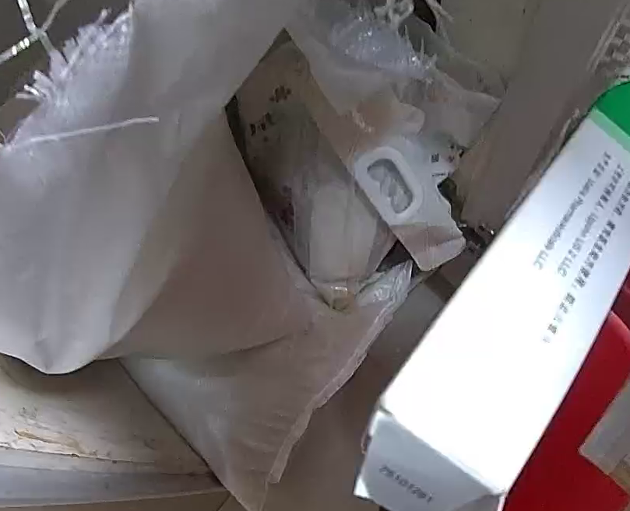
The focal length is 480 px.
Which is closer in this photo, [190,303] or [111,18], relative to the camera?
[111,18]

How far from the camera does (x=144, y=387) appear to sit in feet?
1.39

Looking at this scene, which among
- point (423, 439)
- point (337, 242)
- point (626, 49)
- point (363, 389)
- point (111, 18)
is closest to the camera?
point (423, 439)

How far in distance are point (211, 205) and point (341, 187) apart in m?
0.16

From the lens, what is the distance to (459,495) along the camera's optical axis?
59 millimetres

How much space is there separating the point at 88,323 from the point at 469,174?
1.042 feet

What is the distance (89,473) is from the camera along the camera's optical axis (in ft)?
0.70

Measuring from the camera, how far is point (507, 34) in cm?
26.0

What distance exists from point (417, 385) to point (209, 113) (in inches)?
5.07

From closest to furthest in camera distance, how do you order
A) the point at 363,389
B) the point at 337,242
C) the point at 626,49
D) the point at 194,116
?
1. the point at 194,116
2. the point at 626,49
3. the point at 337,242
4. the point at 363,389

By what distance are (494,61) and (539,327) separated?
274 millimetres

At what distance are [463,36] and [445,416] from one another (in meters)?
0.31

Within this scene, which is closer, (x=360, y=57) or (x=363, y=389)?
(x=360, y=57)

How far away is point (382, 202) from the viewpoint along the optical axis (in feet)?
1.28

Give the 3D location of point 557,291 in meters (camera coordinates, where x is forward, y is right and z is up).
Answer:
(0.066, 0.037, -0.004)

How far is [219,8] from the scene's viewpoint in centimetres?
10.3

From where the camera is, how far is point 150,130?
5.50 inches

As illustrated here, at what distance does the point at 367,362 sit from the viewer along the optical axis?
1.882 ft

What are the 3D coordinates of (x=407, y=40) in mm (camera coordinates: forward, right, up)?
(267, 48, 134)

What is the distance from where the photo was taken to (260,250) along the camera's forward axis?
1.178 ft

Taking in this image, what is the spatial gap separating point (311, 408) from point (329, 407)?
11.9 centimetres

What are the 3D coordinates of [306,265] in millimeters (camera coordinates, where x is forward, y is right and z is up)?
(449, -8, -9)

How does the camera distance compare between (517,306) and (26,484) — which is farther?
(26,484)
